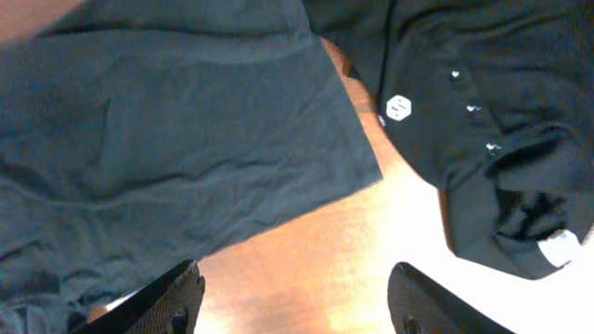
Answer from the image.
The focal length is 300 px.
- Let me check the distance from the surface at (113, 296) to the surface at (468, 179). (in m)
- roughly 0.476 m
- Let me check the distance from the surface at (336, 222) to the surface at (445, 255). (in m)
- roughly 0.129 m
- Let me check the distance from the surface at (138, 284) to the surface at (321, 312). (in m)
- roughly 0.250 m
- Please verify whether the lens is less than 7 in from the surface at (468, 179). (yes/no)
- no
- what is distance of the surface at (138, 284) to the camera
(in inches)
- roughly 16.1 in
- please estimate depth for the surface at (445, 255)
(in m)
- roughly 0.342 m
